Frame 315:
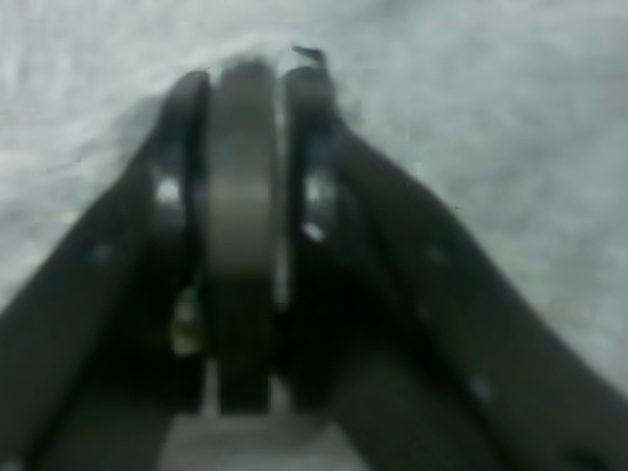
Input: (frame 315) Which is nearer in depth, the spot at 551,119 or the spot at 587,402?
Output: the spot at 587,402
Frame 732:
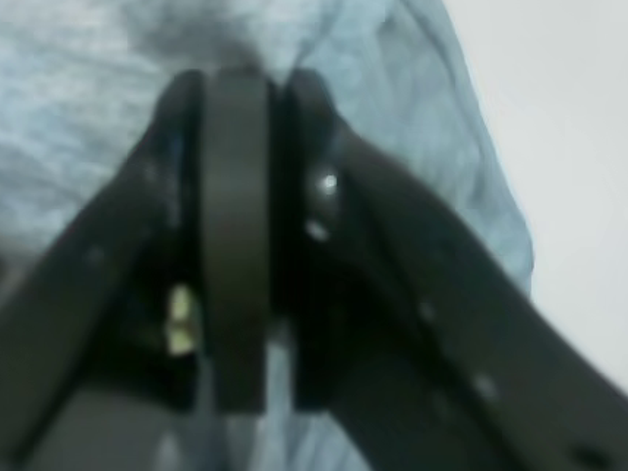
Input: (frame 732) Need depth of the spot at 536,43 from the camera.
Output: 0.236 m
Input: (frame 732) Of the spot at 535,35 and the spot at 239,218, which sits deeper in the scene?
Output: the spot at 535,35
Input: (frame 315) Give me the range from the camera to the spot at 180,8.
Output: 0.164 m
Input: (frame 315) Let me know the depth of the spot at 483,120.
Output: 0.165 m
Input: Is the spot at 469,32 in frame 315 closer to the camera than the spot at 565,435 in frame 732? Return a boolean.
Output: false
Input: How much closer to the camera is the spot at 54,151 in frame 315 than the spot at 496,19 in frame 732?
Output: 0.073 m
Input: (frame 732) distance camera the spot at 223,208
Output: 0.094 m
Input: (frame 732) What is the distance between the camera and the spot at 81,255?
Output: 0.083 m
